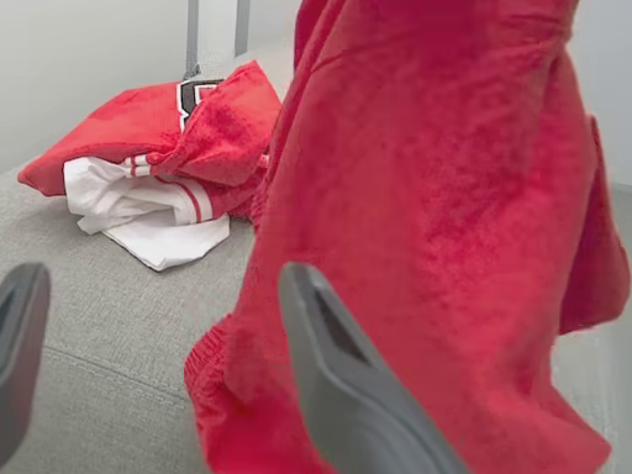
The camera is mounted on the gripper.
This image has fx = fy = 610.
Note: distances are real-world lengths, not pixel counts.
Q: What's the spatial distance between the spot at pixel (269, 420) and the spot at pixel (158, 412)? Roughly is fine.
A: 5in
Q: What's the spatial distance between the spot at pixel (478, 379) and the spot at pixel (45, 17)? Roughly is fine.
A: 37in
Q: What's the spatial distance between the spot at pixel (121, 112) and the spot at pixel (324, 235)? Roughly is fine.
A: 12in
Q: Order the spot at pixel (121, 112) and the spot at pixel (241, 27) by distance to the camera: which is closest?
A: The spot at pixel (121, 112)
Q: What's the depth to the spot at pixel (45, 17)? Roughly is fine.
A: 35in
Q: How far away from the viewer does the spot at pixel (158, 412) sit? Roughly is fine.
A: 13in
